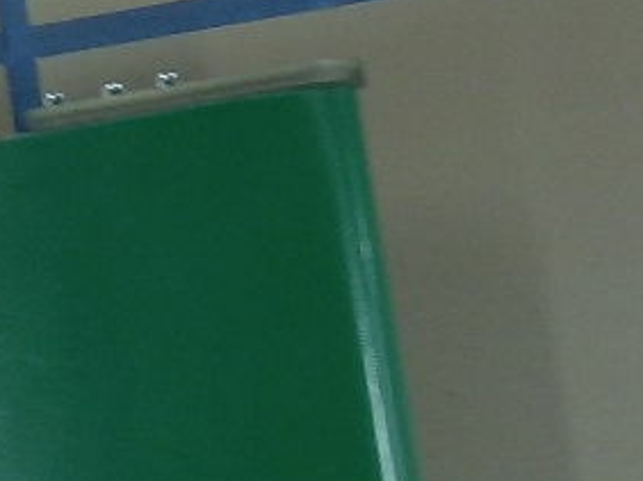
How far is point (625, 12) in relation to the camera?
1.056 feet

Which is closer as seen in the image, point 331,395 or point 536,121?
point 331,395

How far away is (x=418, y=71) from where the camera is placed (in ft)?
1.06

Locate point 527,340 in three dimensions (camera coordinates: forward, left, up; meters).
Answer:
(0.319, -0.061, -0.030)

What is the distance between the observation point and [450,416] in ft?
1.04

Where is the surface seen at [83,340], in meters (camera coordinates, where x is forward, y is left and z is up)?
(0.251, 0.058, -0.024)

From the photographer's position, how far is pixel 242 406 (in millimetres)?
250

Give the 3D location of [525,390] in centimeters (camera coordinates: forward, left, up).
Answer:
(31.8, -6.0, -4.5)

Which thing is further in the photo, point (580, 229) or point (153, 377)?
point (580, 229)

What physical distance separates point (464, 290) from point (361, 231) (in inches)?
2.95

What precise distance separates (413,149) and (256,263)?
0.09 metres

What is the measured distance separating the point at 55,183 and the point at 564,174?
5.97 inches

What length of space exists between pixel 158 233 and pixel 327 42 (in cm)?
10.0

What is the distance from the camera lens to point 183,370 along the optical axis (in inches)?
9.85

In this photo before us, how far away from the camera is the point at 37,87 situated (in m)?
0.32

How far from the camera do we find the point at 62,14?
1.061 feet

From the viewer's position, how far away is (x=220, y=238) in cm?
25.1

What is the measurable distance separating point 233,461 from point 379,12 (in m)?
0.15

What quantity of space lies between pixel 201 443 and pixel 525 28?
6.27 inches

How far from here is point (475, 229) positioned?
32.0cm

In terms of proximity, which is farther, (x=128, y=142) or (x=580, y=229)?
(x=580, y=229)
